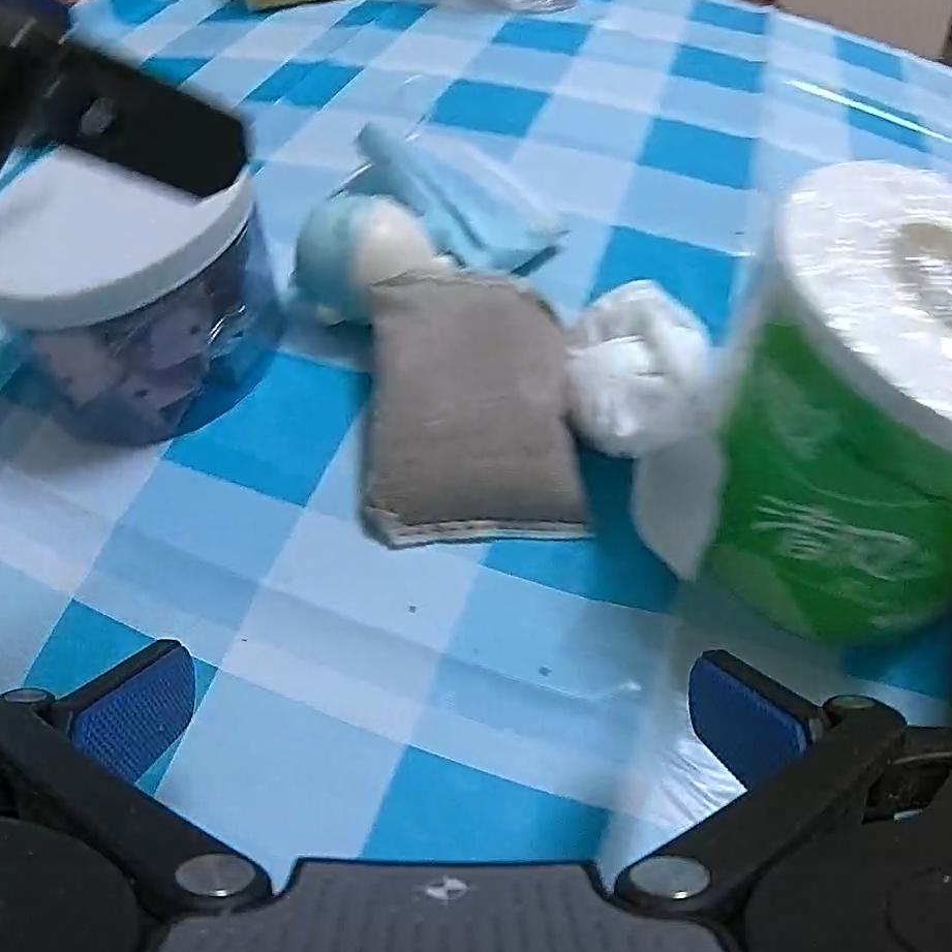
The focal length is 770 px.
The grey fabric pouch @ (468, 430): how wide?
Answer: ~57 mm
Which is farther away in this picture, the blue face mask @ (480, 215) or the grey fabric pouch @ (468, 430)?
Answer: the blue face mask
